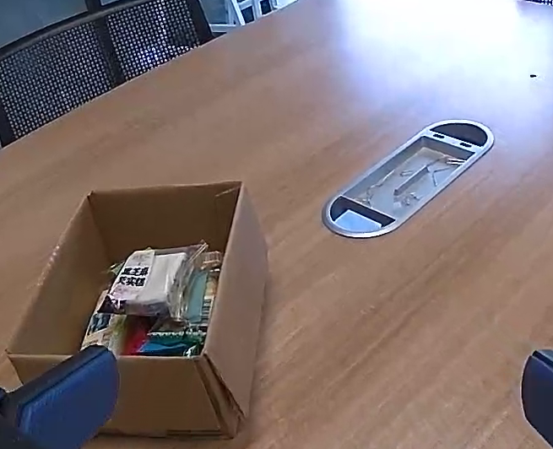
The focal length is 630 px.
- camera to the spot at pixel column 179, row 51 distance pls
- Close to 120 cm.
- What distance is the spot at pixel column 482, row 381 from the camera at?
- 45 cm from the camera.
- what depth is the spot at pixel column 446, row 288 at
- Approximately 54 cm.
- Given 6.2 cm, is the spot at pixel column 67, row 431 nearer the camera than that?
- No.
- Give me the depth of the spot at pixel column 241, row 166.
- Roughly 76 cm from the viewpoint.
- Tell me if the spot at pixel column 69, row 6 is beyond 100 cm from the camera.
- Yes.
